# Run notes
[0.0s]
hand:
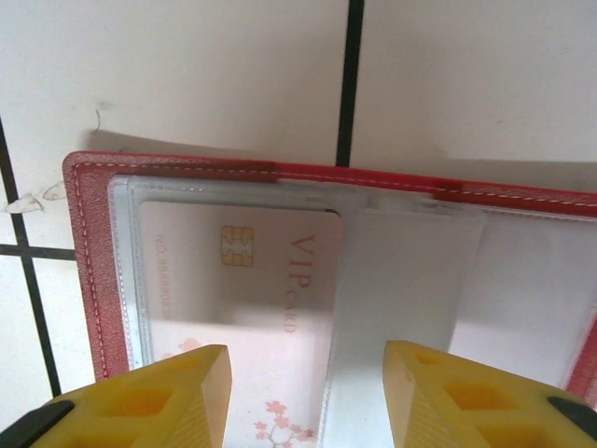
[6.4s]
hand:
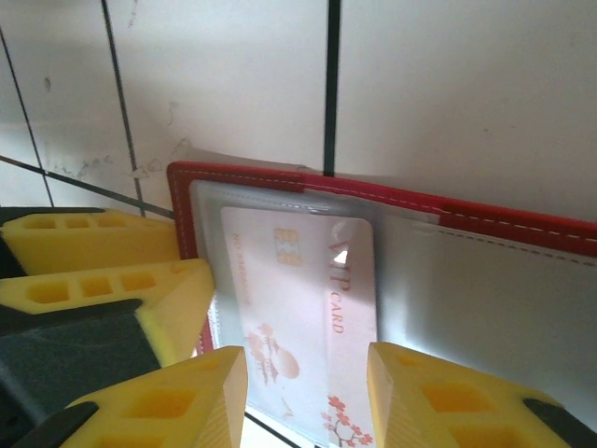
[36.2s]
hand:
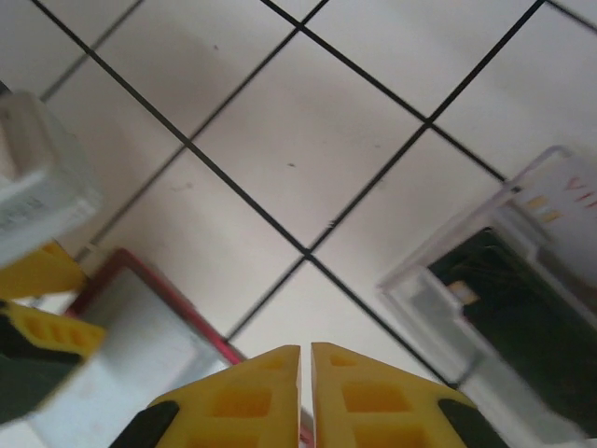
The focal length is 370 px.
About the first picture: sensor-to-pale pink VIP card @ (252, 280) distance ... 4.2 in.
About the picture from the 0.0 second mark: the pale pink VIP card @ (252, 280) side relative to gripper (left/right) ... Left.
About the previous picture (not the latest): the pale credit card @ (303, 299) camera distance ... 4.7 in.
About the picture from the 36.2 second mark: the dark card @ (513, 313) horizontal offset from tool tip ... Right: 3.4 in.
